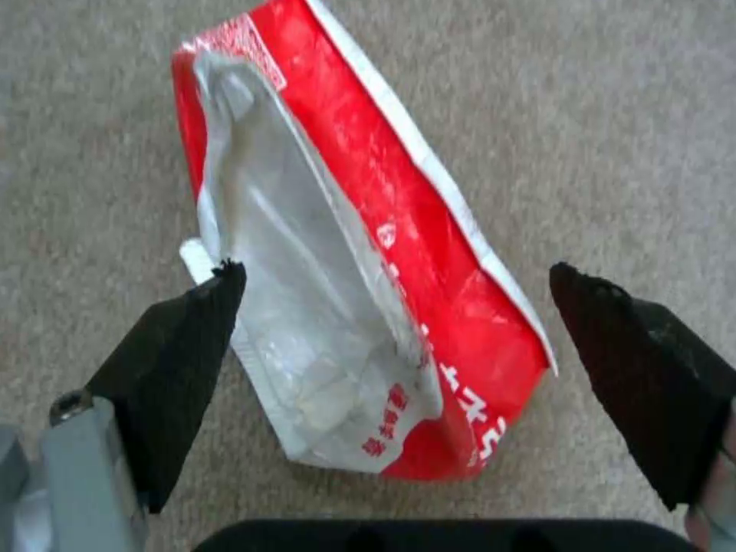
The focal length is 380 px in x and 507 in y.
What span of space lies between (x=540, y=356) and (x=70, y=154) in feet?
0.634

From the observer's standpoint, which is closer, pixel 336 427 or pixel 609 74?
pixel 336 427

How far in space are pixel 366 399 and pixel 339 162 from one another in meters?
0.071

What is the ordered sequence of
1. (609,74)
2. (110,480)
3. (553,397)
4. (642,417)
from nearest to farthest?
1. (110,480)
2. (642,417)
3. (553,397)
4. (609,74)

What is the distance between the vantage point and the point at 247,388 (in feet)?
0.451

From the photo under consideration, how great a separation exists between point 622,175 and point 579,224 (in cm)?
3.8

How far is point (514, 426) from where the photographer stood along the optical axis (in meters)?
0.158

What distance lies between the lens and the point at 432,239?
0.516 ft

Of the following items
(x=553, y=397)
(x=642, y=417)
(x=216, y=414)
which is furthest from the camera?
(x=553, y=397)

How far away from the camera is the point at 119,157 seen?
0.456 ft

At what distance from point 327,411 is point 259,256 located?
49 millimetres

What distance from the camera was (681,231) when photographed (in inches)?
7.76

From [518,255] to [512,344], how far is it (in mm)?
33

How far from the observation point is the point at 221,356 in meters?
0.108

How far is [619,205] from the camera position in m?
0.190

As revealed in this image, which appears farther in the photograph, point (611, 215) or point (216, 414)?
point (611, 215)

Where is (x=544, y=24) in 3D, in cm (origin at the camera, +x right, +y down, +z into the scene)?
(9.4, -10.2, 19.9)

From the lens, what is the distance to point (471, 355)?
15.2 centimetres

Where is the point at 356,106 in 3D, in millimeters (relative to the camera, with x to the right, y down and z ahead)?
(-5, -54, 159)

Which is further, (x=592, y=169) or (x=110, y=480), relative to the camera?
(x=592, y=169)

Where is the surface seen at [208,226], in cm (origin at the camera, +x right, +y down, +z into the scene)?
(-5.9, -1.4, 13.9)

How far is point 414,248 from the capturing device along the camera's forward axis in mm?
155

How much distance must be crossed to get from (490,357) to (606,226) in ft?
0.288
